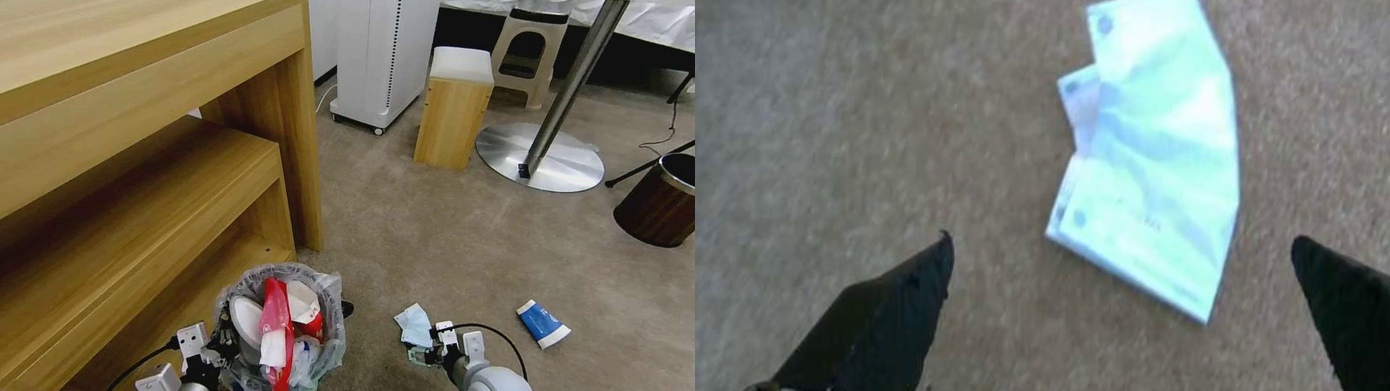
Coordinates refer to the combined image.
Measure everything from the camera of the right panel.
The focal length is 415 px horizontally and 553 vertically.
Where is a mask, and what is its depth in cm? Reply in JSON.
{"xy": [1155, 152], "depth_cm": 21.1}
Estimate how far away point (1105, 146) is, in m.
0.212
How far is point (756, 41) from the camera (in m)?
0.267
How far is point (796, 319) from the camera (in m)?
0.223
